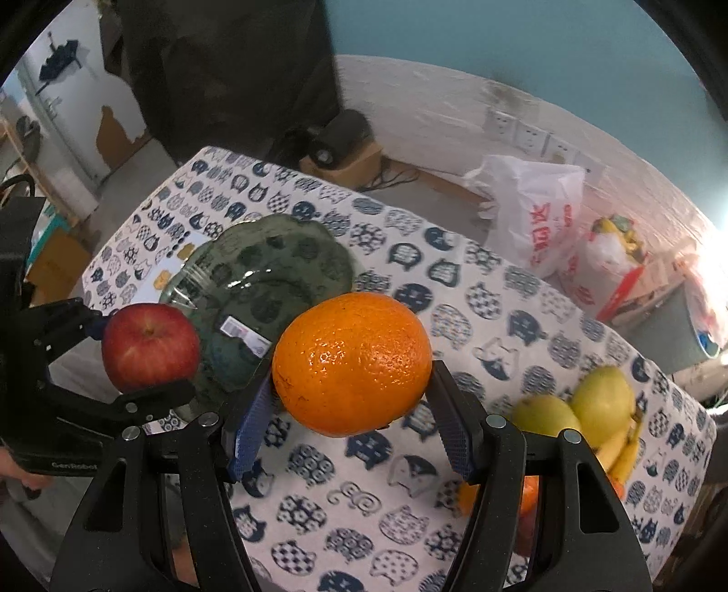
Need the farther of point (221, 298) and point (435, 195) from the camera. Point (435, 195).
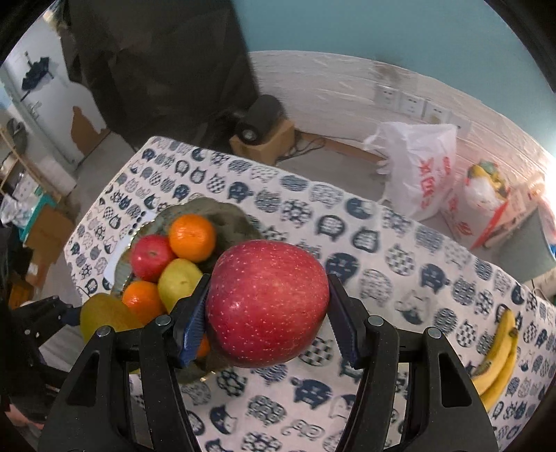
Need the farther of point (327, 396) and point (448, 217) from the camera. Point (448, 217).
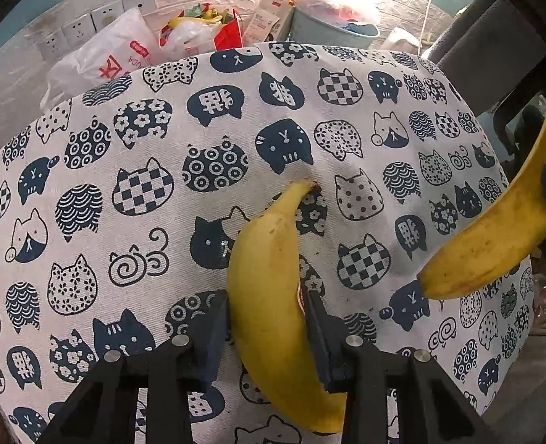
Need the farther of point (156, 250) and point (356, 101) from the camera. Point (356, 101).
